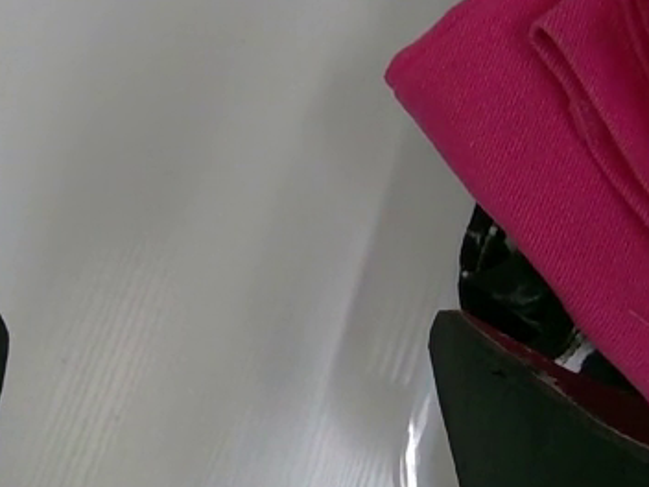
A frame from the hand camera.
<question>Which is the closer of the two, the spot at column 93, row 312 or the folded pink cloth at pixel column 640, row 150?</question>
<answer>folded pink cloth at pixel column 640, row 150</answer>
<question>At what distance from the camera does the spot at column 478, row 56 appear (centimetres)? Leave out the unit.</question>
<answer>23.5</answer>
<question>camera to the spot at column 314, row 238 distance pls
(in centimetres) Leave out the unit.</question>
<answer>37.3</answer>
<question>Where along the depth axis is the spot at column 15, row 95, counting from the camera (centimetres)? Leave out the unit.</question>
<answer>36.9</answer>
